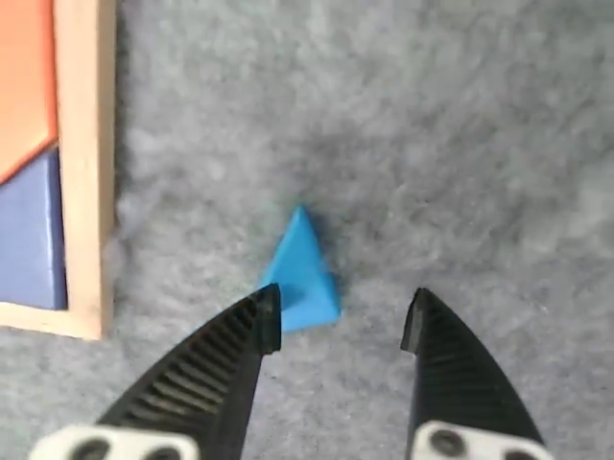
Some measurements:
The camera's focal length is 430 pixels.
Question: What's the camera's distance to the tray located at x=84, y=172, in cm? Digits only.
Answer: 10.7

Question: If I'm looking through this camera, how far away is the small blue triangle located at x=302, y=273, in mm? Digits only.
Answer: 123

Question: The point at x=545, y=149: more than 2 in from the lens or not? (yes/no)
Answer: Yes

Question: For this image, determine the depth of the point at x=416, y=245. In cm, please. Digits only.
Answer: 12.1

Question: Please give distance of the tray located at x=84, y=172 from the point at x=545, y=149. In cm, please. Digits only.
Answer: 11.3

